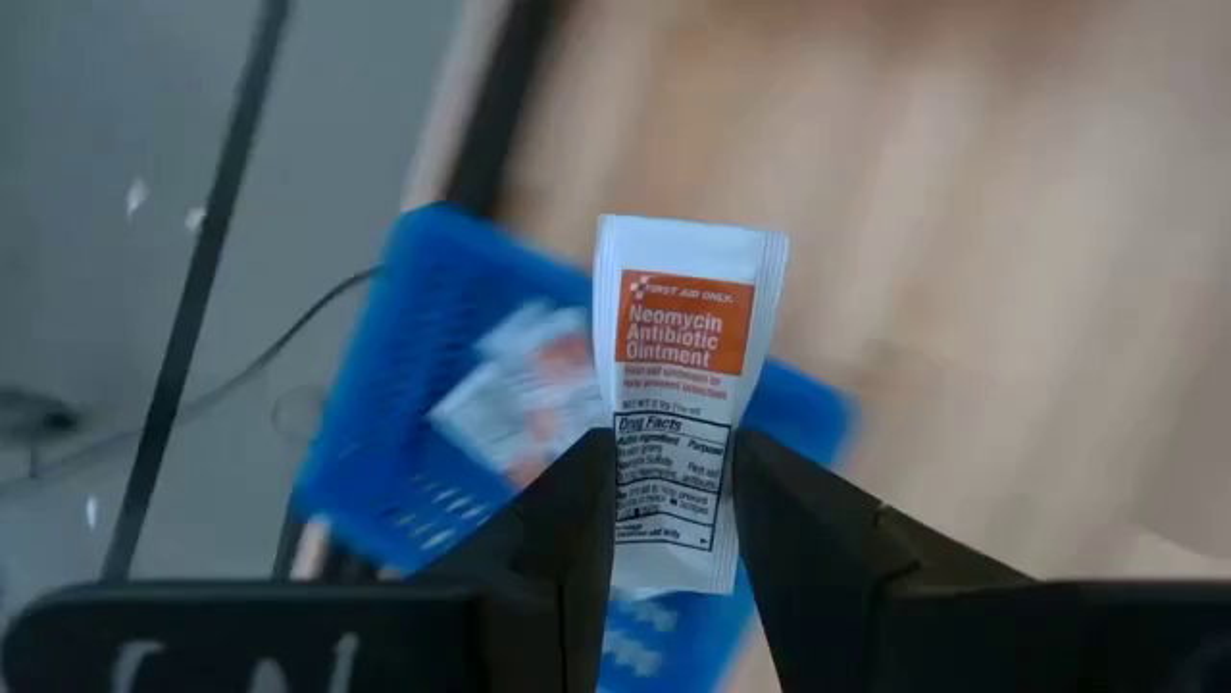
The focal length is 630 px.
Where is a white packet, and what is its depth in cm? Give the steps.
Location: (685, 272)
Edge pixels: (655, 587), (695, 221)
Size in pixels = √((695 − 655)² + (587 − 221)²) = 368 px
True size ≈ 6.2 cm
Distance from the camera = focal length × true size / size in pixels = 630 × 6.2 / 368 = 10.6 cm
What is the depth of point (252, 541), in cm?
130.6
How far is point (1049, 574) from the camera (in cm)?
20.9
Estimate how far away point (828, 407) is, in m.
0.17
